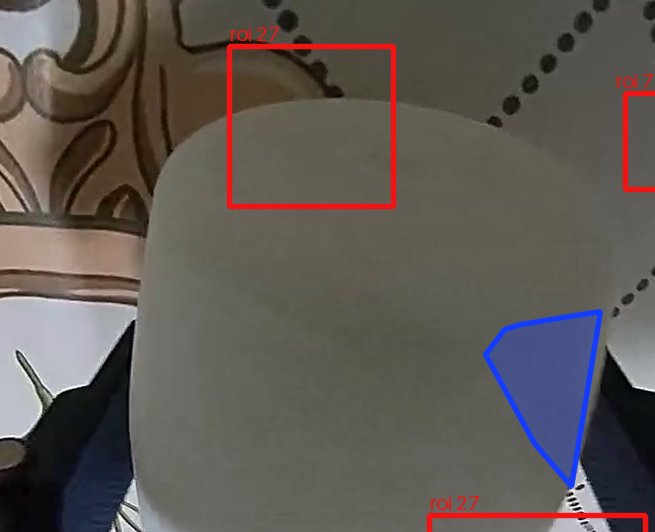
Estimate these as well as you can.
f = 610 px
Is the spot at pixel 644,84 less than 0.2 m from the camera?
Yes

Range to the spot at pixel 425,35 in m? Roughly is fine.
0.10 m

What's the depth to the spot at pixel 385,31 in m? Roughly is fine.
0.10 m

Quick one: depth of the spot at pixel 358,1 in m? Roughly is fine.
0.10 m

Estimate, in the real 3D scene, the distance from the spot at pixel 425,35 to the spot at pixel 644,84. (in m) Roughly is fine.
0.05 m

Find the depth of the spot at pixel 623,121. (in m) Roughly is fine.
0.11 m

